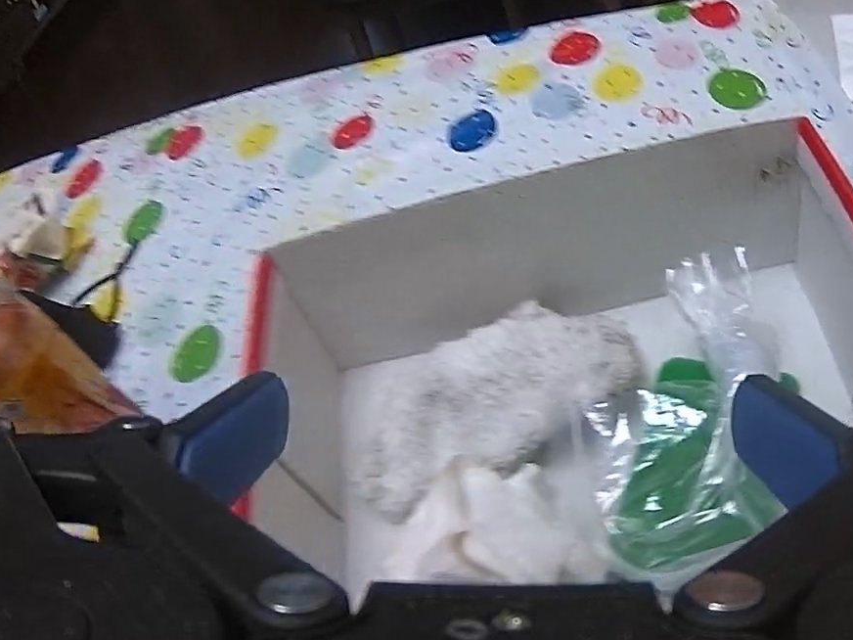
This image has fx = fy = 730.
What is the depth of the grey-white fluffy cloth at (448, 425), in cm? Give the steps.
Physical size: about 15.5 cm
Opposite edges: (357, 487), (608, 319)
Apparent size = sqrt((608 - 357)^2 + (487 - 319)^2) = 302 px
Distance from the camera = focal length * physical size / apparent size = 730 * 15.5 / 302 = 37.5 cm
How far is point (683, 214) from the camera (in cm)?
37.0
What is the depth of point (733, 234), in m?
0.38
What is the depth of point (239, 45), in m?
2.48
